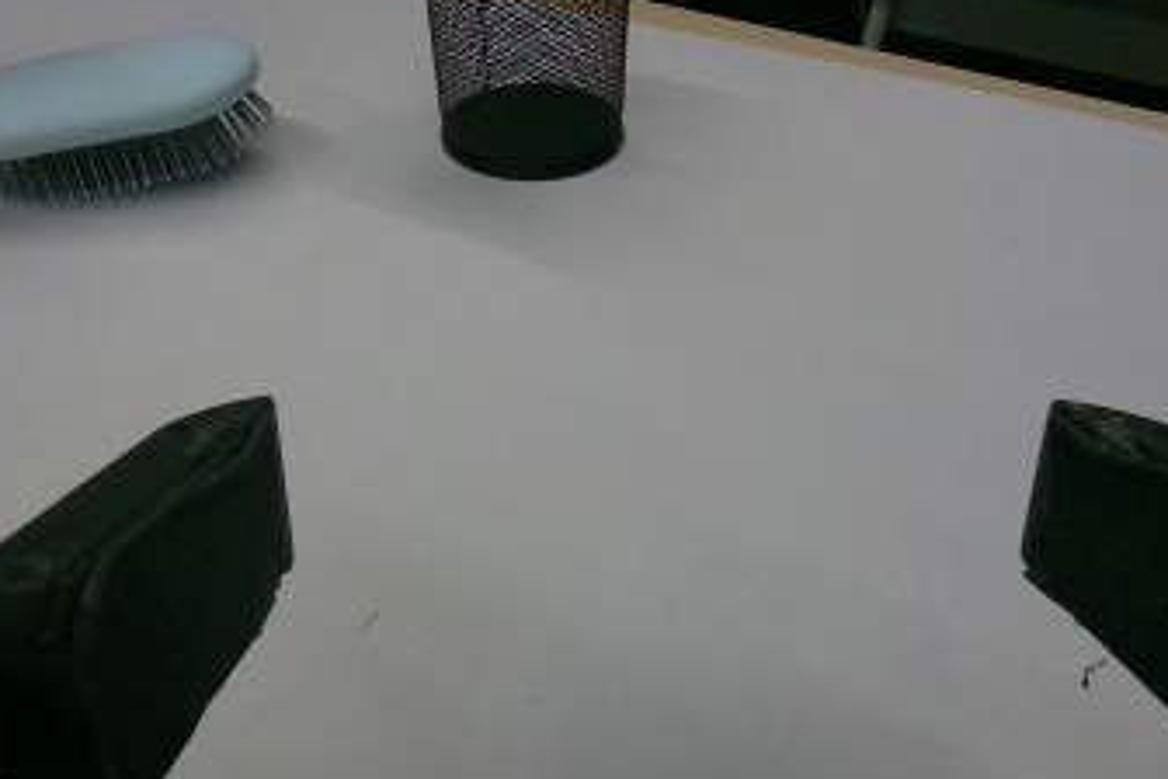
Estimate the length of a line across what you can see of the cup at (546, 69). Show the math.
Actual size ≈ 7.6 cm
Edge pixels: (436, 69), (623, 69)
Size in pixels = 623 - 436 = 187 px
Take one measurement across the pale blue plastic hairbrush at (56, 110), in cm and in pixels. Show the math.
Actual size ≈ 5.6 cm
Edge pixels: (45, 56), (74, 199)
Size in pixels = √((74 - 45)² + (199 - 56)²) = 146 px
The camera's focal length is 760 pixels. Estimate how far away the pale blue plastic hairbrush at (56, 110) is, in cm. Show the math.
Distance from the camera = focal length × actual size / size in pixels = 760 × 5.6 / 146 = 29.2 cm
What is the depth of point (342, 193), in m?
0.310
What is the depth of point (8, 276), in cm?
26.6
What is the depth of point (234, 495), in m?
0.070
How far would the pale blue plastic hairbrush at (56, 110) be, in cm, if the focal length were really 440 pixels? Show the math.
Distance from the camera = focal length × actual size / size in pixels = 440 × 5.6 / 146 = 16.9 cm
